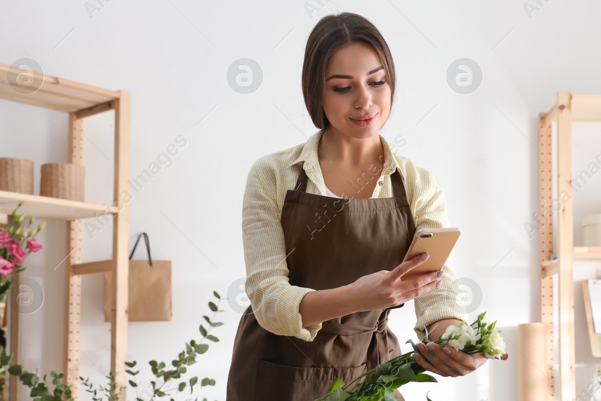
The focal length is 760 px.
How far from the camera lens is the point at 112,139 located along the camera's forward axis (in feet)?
10.0

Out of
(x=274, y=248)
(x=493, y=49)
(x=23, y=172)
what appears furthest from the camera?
(x=493, y=49)

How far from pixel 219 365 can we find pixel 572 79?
182 centimetres

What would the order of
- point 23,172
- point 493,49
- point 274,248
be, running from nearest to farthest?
point 274,248 < point 23,172 < point 493,49

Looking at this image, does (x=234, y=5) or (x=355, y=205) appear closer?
(x=355, y=205)

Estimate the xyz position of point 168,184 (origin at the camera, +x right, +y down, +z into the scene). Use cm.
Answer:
(-52, -6, 303)

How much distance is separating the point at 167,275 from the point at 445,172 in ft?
3.79

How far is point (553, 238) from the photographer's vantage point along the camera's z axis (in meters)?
2.94

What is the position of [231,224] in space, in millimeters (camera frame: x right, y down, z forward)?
(-271, 96, 3043)

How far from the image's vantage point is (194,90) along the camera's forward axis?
121 inches

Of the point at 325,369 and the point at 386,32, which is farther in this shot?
the point at 386,32

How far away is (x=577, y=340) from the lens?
9.59ft

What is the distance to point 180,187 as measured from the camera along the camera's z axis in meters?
3.03

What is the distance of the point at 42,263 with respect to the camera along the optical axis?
2933 mm

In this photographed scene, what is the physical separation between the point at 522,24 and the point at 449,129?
545mm

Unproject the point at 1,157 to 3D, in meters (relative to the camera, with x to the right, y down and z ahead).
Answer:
(-1.04, -0.15, 2.74)

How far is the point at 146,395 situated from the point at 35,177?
36.4 inches

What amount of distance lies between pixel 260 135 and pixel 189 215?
42cm

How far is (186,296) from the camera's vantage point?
300 cm

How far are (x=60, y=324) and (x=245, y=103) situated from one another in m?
1.10

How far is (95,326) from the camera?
2.95 meters

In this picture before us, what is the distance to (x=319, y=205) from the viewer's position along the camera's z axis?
168 centimetres
